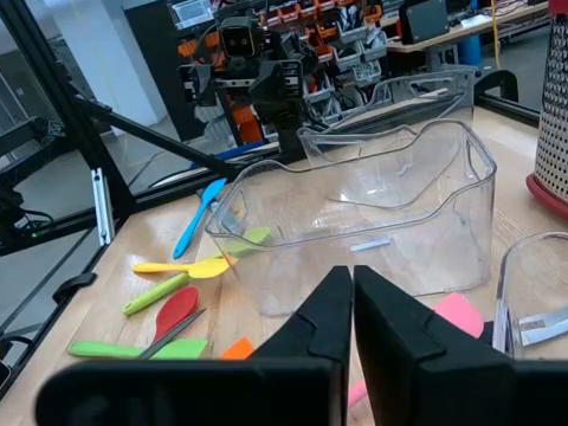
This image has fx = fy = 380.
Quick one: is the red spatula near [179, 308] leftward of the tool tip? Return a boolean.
True
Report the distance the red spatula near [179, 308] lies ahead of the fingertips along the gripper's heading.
About 257 millimeters.
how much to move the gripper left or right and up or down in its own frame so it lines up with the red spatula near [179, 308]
155 millimeters to the left / 186 millimeters down.
